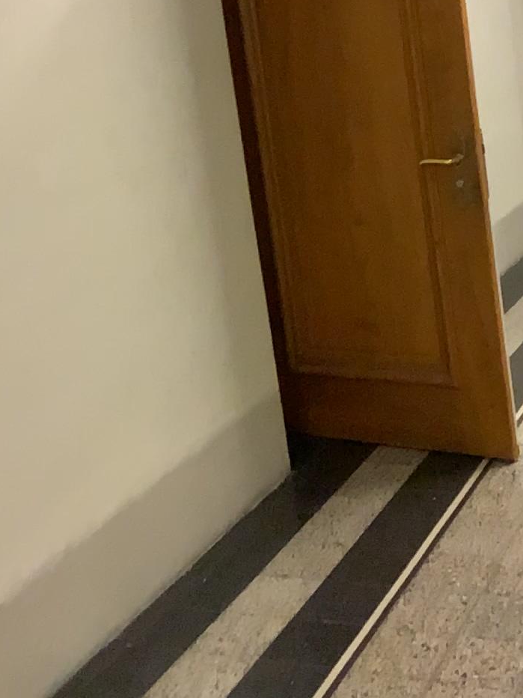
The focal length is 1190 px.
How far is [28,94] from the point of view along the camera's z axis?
289 cm

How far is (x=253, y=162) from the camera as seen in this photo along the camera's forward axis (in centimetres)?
421

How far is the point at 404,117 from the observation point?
3.80 metres

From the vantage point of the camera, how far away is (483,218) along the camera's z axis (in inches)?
149

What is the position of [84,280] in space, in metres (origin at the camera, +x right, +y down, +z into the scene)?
(-0.45, -0.18, 3.10)

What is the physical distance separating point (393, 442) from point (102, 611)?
4.54ft

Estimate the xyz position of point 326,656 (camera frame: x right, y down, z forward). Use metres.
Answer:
(0.16, 0.72, 2.94)

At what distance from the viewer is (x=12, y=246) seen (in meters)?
2.85

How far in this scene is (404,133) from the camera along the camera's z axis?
3826mm

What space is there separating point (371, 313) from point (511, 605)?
1369mm

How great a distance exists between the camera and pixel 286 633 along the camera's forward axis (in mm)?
3069

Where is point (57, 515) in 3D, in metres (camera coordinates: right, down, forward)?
(-0.50, 0.40, 3.03)

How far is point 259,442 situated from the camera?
4.00 meters

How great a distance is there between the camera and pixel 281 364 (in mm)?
4312
